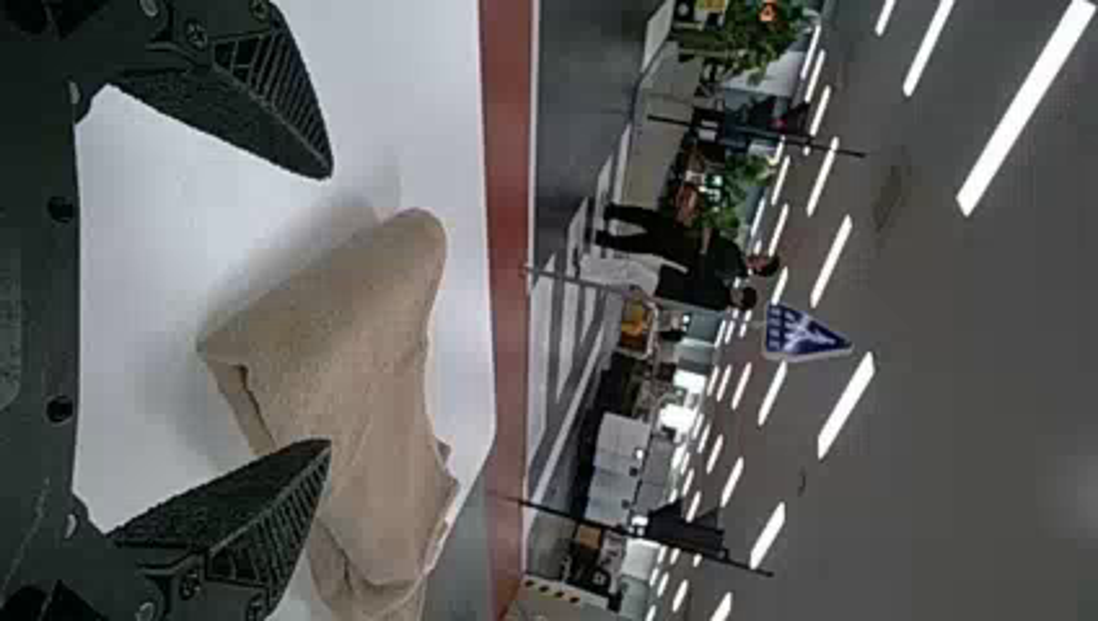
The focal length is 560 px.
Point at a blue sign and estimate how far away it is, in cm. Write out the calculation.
Location: (798, 340)
Opposite edges: (765, 332), (835, 332)
Size in the image = 835 - 765 = 70 px
Real size ≈ 41.1 cm
Depth = focal length · real size / size in the image = 560 · 41.1 / 70 = 328.8 cm
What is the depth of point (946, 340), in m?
3.590
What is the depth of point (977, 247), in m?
3.474
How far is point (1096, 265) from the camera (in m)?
2.453
